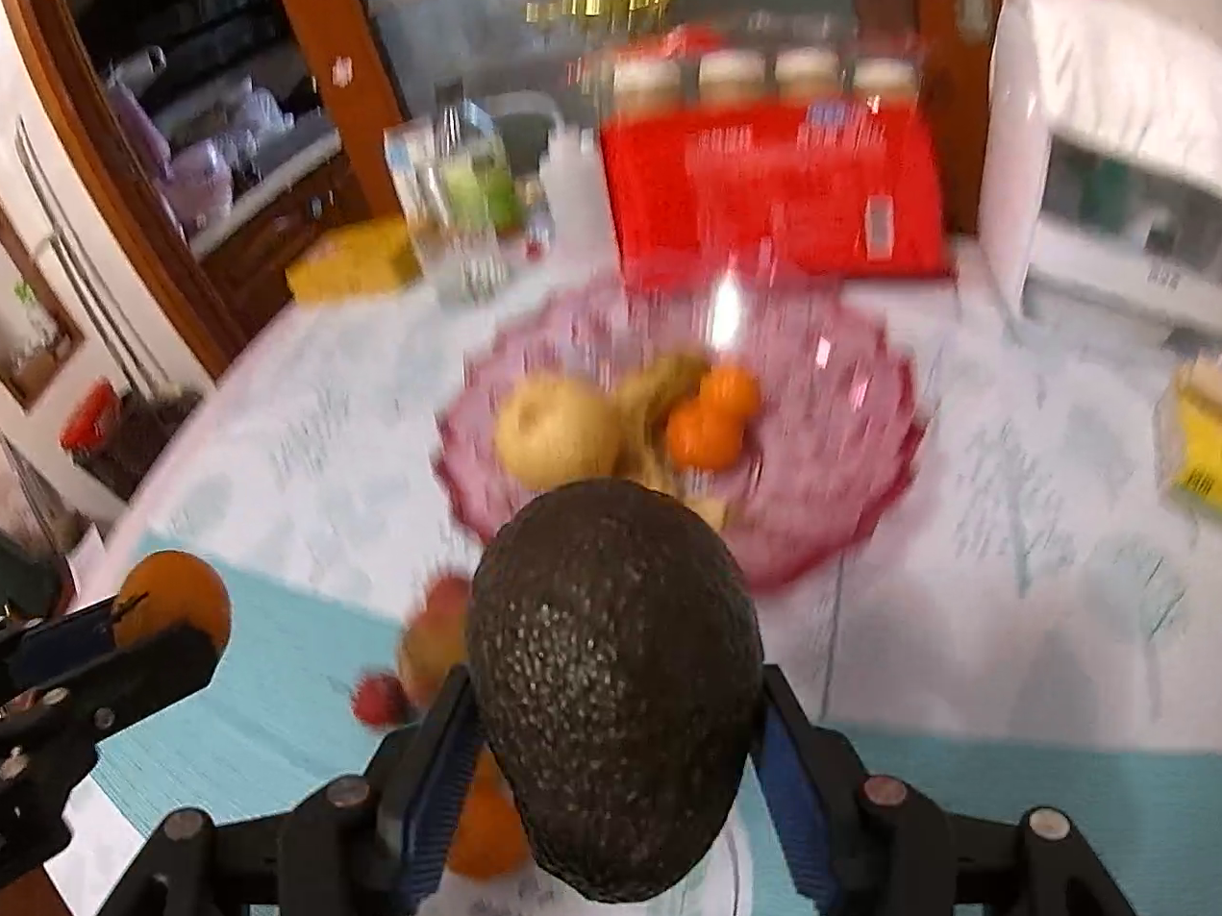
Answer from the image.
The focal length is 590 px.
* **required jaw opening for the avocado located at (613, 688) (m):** 0.050
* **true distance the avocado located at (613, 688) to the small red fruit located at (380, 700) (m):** 0.243
